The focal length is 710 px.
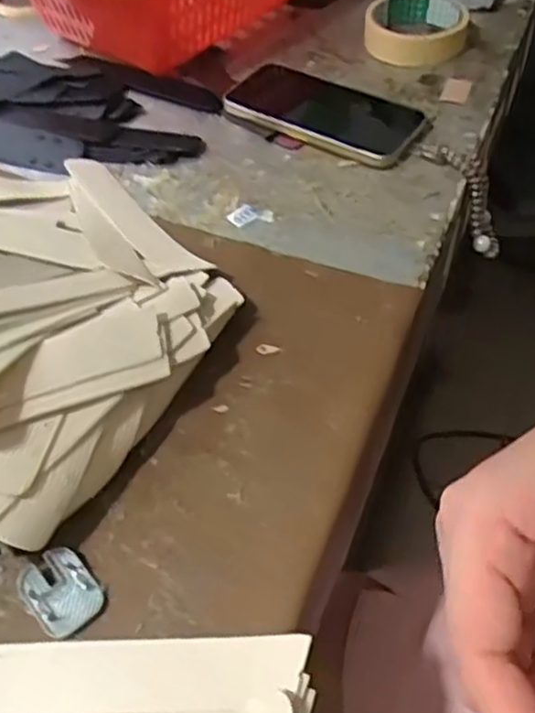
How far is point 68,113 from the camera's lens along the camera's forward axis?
59.1 centimetres

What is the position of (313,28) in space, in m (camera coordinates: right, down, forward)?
(0.045, -0.317, 0.686)

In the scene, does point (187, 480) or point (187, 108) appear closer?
point (187, 480)

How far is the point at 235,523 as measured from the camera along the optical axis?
360 mm

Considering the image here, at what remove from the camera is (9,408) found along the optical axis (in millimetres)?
342

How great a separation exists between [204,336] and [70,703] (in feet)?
0.641

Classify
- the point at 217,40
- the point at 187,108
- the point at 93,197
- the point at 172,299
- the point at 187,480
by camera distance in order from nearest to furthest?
the point at 187,480, the point at 172,299, the point at 93,197, the point at 187,108, the point at 217,40

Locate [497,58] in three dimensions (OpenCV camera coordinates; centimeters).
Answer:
(20.7, -26.9, 63.4)

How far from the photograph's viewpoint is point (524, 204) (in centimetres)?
140.0

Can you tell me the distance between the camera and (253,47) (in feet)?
2.213

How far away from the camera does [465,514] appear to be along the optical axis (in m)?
0.209

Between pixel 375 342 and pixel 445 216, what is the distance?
0.132 metres

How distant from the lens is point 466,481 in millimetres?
215

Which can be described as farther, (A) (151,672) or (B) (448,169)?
(B) (448,169)

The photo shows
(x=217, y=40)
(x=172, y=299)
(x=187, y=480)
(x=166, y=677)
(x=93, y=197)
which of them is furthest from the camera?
(x=217, y=40)

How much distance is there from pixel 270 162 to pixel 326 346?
19.1 centimetres

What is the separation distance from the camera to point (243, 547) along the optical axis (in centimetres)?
35.2

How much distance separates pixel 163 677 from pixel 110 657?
2.7 centimetres

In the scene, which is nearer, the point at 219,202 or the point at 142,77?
the point at 219,202

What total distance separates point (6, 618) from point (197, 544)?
0.095m

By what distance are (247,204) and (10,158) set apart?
0.679ft

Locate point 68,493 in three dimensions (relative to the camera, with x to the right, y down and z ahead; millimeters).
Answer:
(-97, 67, 347)

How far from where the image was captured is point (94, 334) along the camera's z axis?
0.371 meters
